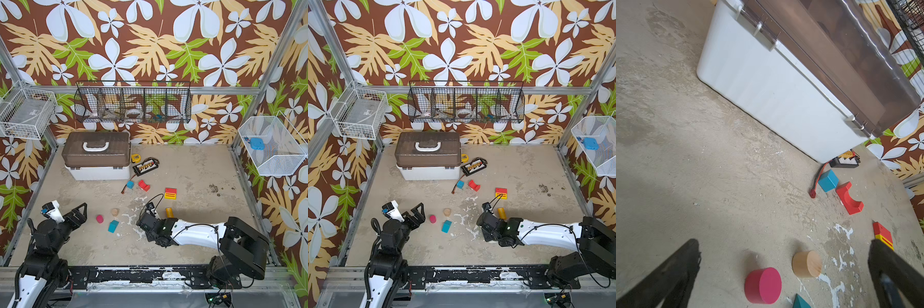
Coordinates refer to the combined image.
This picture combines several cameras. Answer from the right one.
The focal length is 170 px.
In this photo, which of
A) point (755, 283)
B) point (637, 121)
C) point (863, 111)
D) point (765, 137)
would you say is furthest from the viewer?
point (765, 137)

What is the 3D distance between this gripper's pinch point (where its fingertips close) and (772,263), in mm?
158

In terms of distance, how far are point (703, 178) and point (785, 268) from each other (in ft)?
0.517

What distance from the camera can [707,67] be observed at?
270mm

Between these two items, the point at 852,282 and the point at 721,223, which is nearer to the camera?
the point at 721,223

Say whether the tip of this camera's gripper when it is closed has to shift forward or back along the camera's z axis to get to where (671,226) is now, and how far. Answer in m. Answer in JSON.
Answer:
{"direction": "forward", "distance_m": 0.089}

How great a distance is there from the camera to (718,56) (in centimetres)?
25.3

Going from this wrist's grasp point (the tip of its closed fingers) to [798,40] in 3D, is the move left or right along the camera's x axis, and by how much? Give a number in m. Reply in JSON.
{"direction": "right", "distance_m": 0.031}

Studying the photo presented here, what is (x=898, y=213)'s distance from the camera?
1.893ft

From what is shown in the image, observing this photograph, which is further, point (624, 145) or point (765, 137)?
point (765, 137)

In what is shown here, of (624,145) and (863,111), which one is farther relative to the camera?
(863,111)

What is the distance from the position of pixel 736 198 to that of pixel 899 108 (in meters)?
0.288

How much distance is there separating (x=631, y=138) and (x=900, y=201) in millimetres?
830

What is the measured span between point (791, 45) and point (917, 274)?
0.240 m

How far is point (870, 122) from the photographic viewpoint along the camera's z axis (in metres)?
0.286

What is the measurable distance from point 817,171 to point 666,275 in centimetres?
34.8

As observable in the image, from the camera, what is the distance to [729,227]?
0.217 metres

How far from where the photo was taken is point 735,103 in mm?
310

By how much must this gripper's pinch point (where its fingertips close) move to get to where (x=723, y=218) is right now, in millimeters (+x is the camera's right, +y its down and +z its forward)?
(-63, 24, 123)

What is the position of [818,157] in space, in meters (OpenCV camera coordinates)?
(0.112, 0.008, 0.383)

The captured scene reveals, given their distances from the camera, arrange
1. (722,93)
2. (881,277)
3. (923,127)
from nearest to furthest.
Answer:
(881,277), (722,93), (923,127)

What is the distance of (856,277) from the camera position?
1.005 feet

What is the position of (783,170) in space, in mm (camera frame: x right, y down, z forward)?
(26, 28, 319)

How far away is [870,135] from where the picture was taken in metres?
0.291

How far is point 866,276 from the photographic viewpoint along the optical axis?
324mm

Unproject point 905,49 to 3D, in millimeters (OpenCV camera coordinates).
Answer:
(394, -285, 465)

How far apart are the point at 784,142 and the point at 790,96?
106 millimetres
